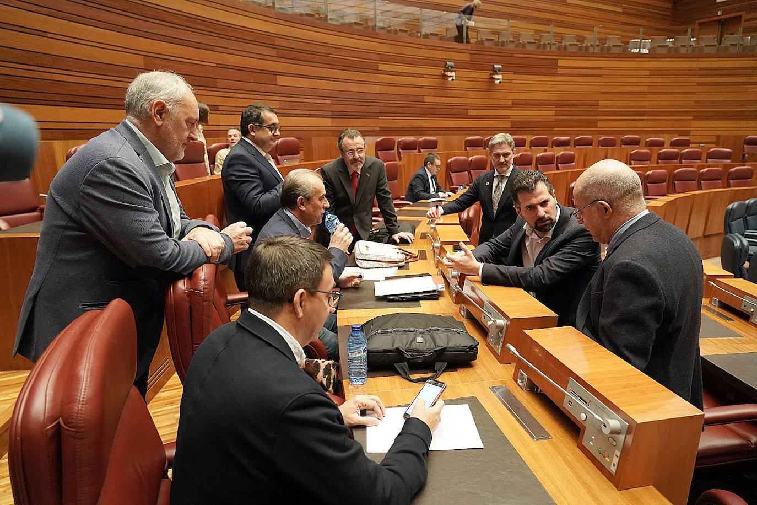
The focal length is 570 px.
depth reading for pixel (664,302): 1.68 m.
lens-to-man wearing eyeglasses near (641,282) distance: 1.69 m.
distance camera to pixel (320,426): 1.24 m.
depth to the plastic water bottle near (356,355): 1.84 m.
the man with gray hair and glasses near (123,224) ↔ the plastic water bottle near (356,355) distance: 0.82 m.
